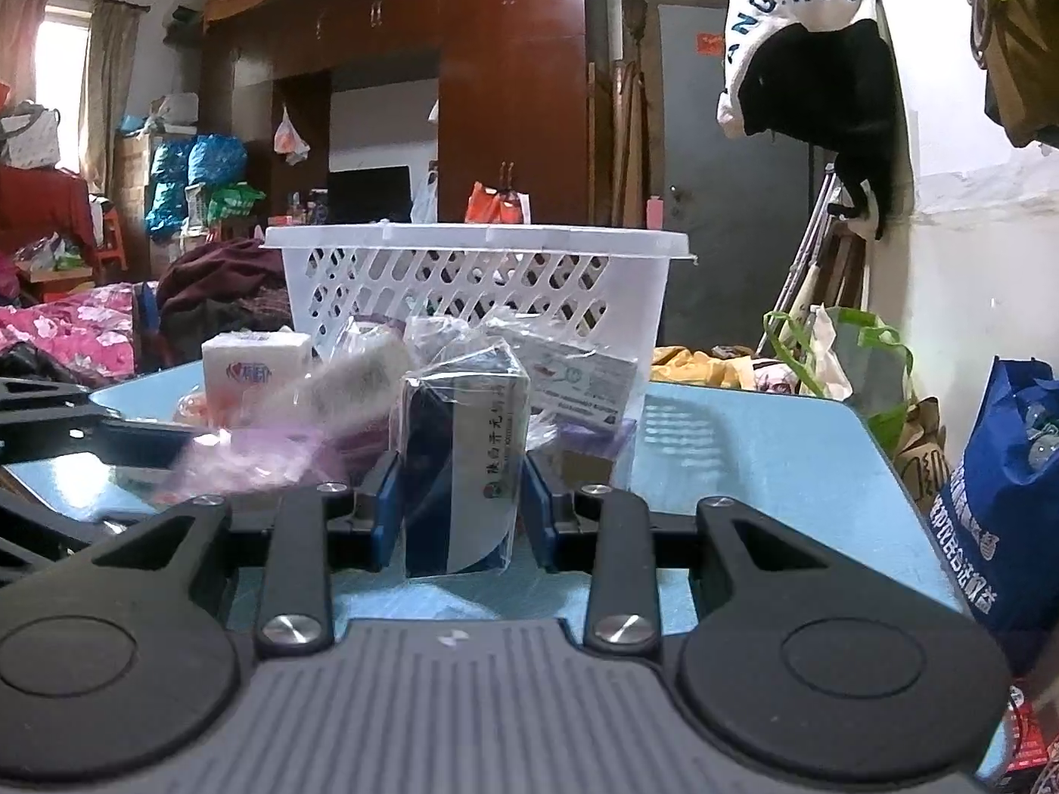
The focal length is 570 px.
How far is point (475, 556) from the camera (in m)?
0.126
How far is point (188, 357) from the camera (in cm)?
109.1
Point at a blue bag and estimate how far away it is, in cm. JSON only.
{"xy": [218, 159], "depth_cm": 309.4}
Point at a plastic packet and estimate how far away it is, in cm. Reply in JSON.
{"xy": [461, 428], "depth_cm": 12.6}
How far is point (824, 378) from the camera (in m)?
0.742
